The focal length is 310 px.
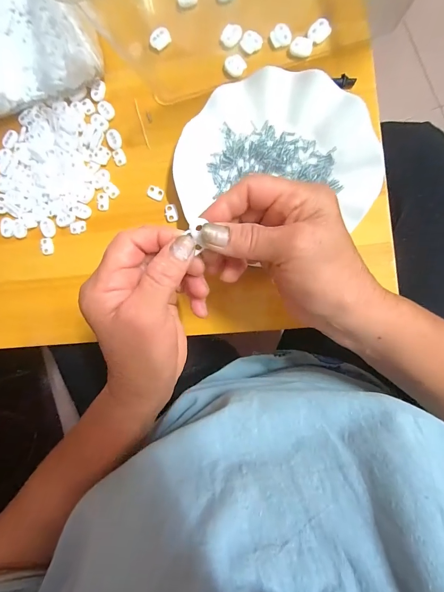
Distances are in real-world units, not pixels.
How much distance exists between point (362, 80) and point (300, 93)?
6.4 cm

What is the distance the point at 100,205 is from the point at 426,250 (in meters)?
0.373

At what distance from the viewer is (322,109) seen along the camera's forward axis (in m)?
0.301

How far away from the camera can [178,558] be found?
0.561ft

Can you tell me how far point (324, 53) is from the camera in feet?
1.028

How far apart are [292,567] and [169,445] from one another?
10.7 centimetres

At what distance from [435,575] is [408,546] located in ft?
0.046

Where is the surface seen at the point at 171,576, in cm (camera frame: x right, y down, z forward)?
(-2.6, 14.7, 16.5)

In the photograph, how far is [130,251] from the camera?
21.1 cm

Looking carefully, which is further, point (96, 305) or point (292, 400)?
point (292, 400)

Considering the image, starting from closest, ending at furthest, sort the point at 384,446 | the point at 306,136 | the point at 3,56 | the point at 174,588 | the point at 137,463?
the point at 174,588 < the point at 384,446 < the point at 137,463 < the point at 306,136 < the point at 3,56

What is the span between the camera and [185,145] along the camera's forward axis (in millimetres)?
312

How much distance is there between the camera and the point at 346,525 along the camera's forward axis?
16.9 cm

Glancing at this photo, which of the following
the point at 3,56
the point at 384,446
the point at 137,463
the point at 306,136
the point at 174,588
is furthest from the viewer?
the point at 3,56

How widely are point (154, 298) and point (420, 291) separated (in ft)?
1.063

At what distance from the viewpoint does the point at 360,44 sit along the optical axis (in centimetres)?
30.9

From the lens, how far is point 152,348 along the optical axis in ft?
0.657

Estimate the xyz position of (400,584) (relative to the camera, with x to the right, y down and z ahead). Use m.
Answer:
(0.083, 0.135, 0.147)

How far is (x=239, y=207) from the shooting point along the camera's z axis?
0.716 ft

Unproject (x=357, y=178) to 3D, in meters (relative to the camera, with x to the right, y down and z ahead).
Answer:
(0.124, -0.108, 0.290)

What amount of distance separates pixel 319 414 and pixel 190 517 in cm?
10.6

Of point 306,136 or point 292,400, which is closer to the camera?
point 292,400

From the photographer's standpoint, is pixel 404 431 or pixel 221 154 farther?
pixel 221 154
